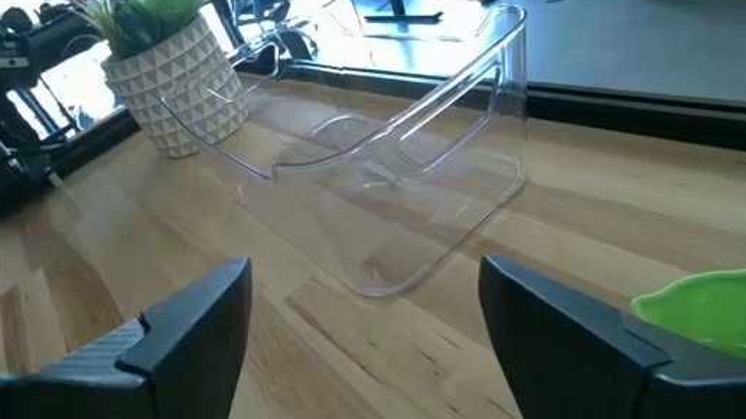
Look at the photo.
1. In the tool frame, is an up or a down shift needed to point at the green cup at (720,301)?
Move the gripper down.
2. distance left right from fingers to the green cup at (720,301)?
Something like 0.14m right.
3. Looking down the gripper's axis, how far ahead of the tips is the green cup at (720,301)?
About 0.06m.
